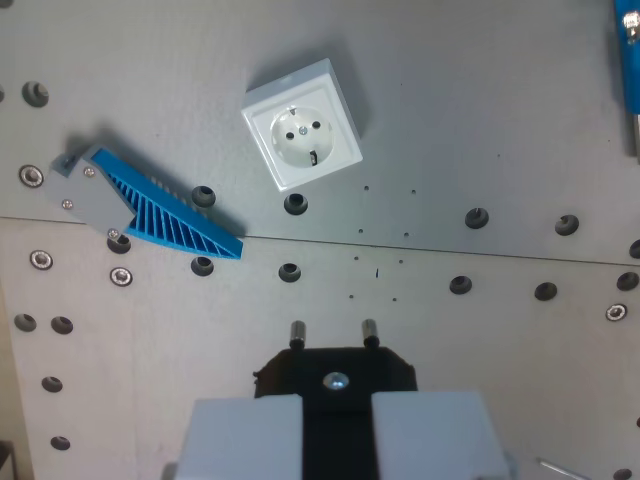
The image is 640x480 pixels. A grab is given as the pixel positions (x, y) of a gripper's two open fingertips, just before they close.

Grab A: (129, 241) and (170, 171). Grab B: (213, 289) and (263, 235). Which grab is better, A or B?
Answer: A

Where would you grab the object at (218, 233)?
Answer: [[128, 239], [172, 176]]

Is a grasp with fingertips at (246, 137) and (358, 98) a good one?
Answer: Yes

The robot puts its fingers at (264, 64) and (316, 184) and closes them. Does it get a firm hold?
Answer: Yes

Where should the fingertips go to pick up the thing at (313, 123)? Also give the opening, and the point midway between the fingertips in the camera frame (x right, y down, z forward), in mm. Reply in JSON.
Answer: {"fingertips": [[247, 145], [361, 99]], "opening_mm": 81, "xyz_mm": [-12, -86, 401]}

